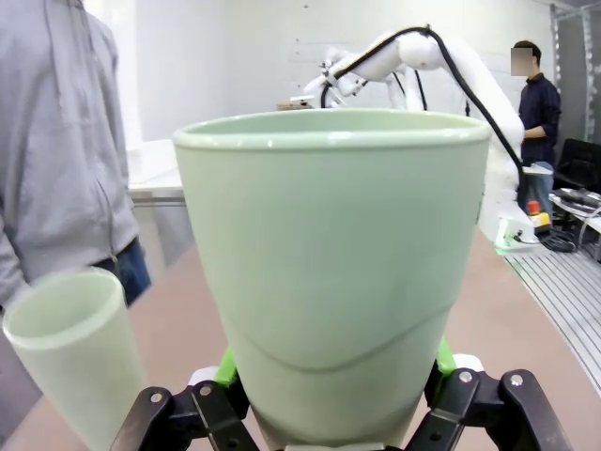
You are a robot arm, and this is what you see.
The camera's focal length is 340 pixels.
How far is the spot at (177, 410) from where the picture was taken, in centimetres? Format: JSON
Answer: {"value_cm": 8.8}
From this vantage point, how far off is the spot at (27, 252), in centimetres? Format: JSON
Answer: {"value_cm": 47.0}
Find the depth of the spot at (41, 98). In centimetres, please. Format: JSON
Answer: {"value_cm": 43.3}
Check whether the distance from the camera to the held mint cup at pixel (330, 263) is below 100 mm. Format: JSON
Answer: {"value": true}
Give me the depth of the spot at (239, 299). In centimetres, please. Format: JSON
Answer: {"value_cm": 6.9}
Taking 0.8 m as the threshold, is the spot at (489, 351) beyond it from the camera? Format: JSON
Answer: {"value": false}
